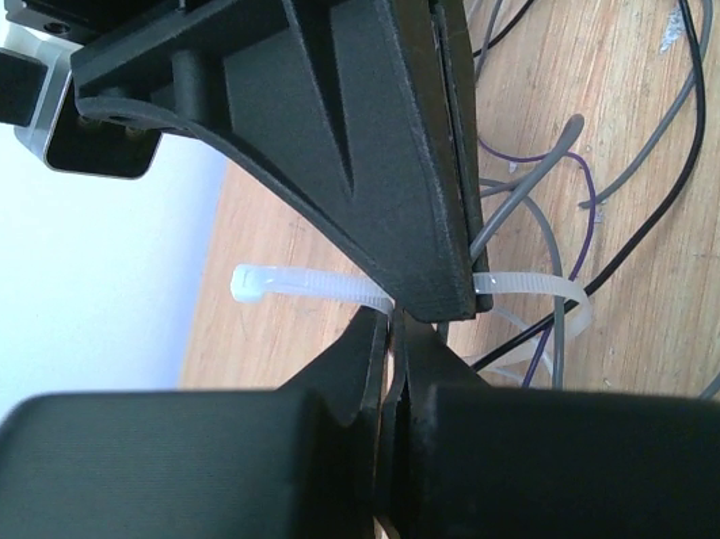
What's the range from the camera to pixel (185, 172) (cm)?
about 64.5 cm
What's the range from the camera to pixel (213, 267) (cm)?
about 60.2 cm
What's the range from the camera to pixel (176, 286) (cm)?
about 66.0 cm
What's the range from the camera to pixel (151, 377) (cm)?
about 66.0 cm
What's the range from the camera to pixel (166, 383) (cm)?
about 67.1 cm
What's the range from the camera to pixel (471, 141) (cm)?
about 12.2 cm
